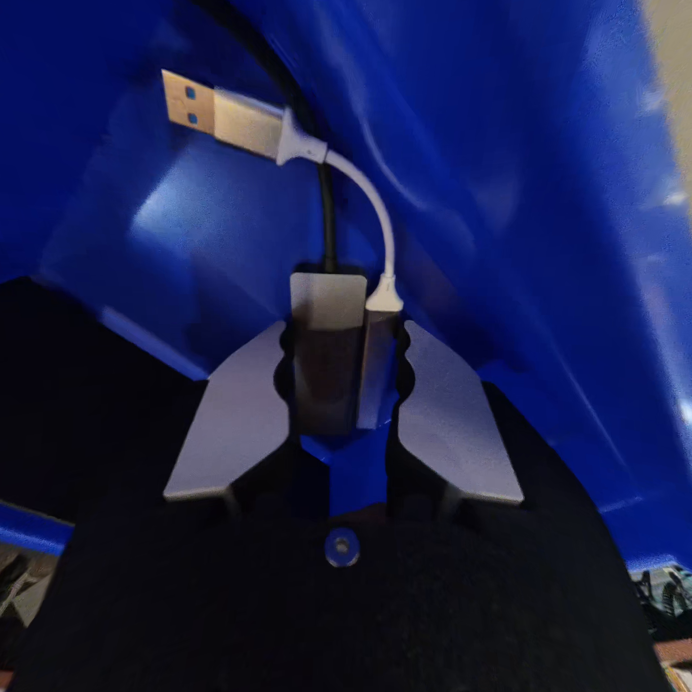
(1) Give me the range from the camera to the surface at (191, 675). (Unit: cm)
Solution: Close to 3.7cm.
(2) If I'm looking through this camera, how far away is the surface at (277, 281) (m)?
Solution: It's 0.132m away.
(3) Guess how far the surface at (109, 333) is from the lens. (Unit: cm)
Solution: Its depth is about 13.3cm.
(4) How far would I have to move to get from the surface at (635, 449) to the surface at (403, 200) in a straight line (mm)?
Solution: It comes to 94mm.
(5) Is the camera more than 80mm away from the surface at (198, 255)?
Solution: yes
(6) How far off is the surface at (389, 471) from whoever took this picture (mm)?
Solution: Roughly 78mm from the viewpoint.
